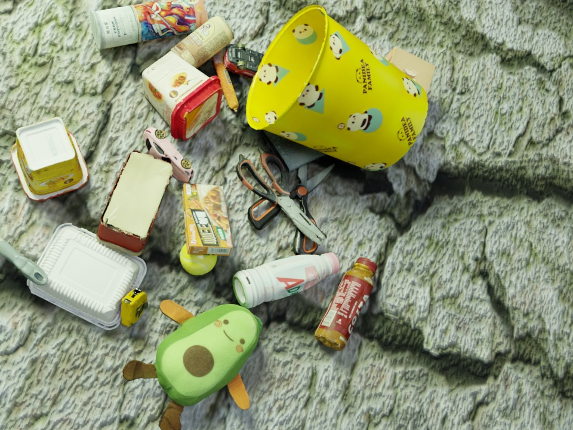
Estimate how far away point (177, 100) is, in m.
0.950
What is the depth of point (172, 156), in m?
0.981
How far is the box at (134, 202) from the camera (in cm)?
93.3
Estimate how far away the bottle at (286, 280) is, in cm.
99.0
